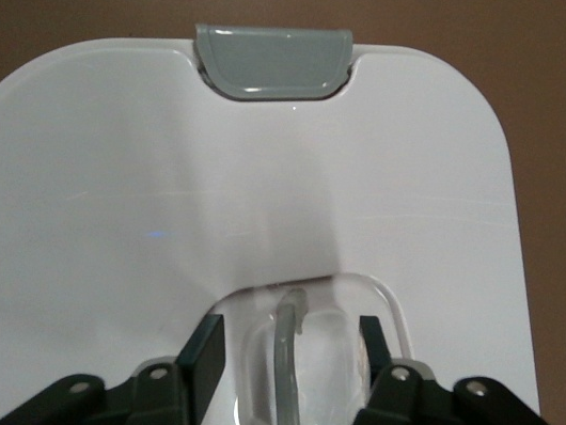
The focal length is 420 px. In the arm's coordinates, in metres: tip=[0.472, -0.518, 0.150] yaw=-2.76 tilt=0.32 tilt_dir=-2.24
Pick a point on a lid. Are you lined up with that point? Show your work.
Lid: at (131, 200)
Spot straight below the gripper: (289, 349)
Error right in the picture ≈ -0.060 m
Error up in the picture ≈ 0.061 m
Picture right, in the arm's axes = (cos(yaw), sin(yaw)) = (cos(-2.76), sin(-2.76)) = (-0.928, -0.372)
Picture up, in the arm's axes = (-sin(yaw), cos(yaw)) = (0.372, -0.928)
Move = error right * picture right + error up * picture up = -0.060 * (-0.928, -0.372) + 0.061 * (0.372, -0.928) = (0.078, -0.034) m
New position = tip + move = (0.472, -0.518) + (0.078, -0.034) = (0.550, -0.552) m
Length of the move = sqrt(0.078^2 + (-0.034)^2) = 0.085 m
Lined up (within 0.02 m)? 0.085 >= 0.02, so no
